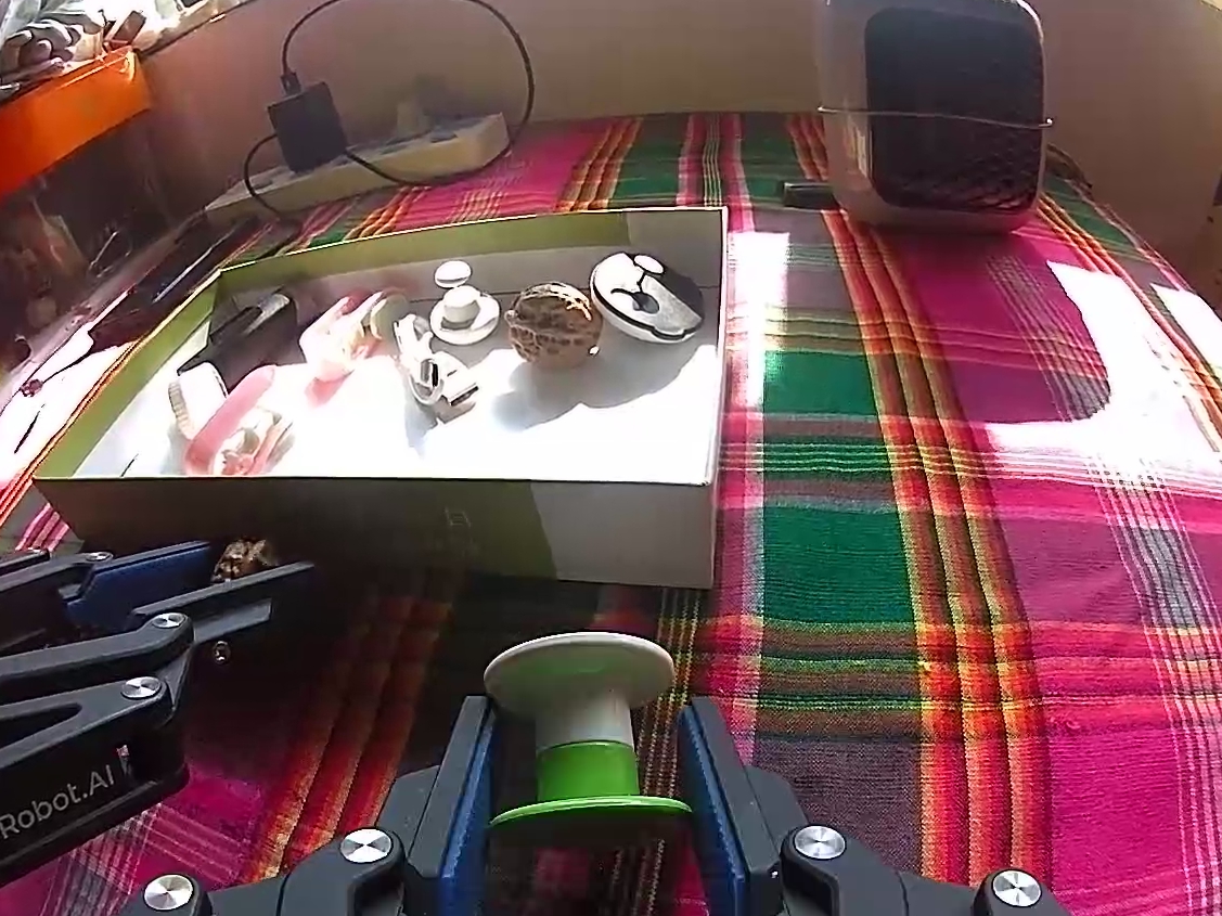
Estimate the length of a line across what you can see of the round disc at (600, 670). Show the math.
Actual size: about 3.2 cm
Edges: (485, 680), (672, 665)
Apparent size = sqrt((672 - 485)^2 + (680 - 665)^2) = 188 px
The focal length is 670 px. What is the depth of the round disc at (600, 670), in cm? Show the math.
Distance = focal length * actual size / apparent size = 670 * 3.2 / 188 = 11.4 cm
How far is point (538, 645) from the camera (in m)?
0.107
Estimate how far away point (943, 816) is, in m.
0.113
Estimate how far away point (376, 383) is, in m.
0.237
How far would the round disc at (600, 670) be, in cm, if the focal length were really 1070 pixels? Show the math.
Distance = focal length * actual size / apparent size = 1070 * 3.2 / 188 = 18.2 cm
